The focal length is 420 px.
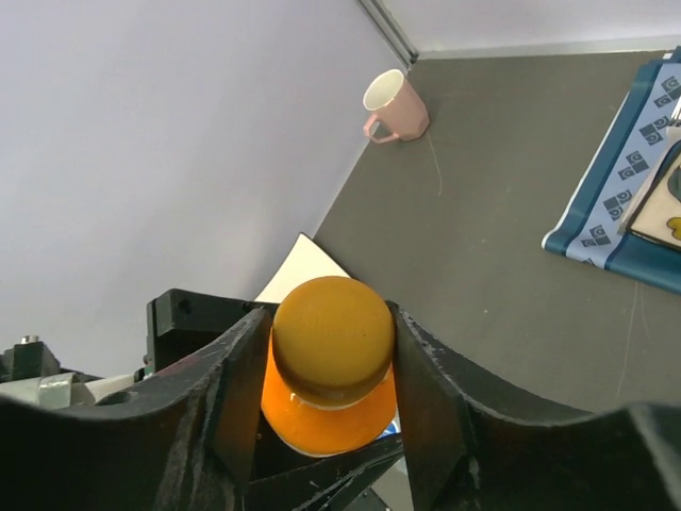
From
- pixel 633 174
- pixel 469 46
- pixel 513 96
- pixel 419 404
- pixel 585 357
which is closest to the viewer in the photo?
pixel 419 404

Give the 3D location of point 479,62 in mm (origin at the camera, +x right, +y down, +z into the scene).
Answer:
(255, -361, 759)

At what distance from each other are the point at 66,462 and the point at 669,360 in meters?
0.526

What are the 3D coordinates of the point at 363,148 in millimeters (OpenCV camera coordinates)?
(48, -232, 876)

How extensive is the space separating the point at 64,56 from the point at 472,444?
0.723 meters

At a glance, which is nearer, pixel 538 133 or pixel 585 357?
pixel 585 357

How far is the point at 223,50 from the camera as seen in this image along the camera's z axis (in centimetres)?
69.7

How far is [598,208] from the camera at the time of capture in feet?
1.696

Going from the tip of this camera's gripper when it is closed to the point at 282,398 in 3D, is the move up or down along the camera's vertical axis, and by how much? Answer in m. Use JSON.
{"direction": "down", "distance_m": 0.035}

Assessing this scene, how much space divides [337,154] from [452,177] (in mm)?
296

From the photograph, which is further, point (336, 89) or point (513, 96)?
point (336, 89)

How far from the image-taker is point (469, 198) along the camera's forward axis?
65.0 cm

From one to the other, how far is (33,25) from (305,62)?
1.389 ft

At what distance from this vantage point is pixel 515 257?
0.564 meters

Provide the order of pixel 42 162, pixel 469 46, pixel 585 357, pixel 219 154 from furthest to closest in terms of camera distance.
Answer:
pixel 469 46
pixel 219 154
pixel 42 162
pixel 585 357

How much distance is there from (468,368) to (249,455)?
0.209 feet

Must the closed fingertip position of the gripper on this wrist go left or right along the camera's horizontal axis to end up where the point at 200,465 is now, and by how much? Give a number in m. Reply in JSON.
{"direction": "left", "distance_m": 0.020}

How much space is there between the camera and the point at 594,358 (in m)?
0.458

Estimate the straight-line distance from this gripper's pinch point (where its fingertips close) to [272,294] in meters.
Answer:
0.704

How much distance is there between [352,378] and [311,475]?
7.8 cm

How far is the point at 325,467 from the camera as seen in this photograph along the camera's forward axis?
18.3cm

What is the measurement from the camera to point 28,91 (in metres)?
0.564

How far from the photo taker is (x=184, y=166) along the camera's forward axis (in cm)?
71.7

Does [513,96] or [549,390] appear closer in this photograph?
[549,390]

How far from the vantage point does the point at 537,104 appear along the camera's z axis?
640 mm

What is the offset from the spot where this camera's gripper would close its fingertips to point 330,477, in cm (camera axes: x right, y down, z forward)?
(-0.1, 7.5, 3.2)

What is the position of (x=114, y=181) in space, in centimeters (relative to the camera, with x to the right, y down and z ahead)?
(-36.0, -12.4, 66.0)
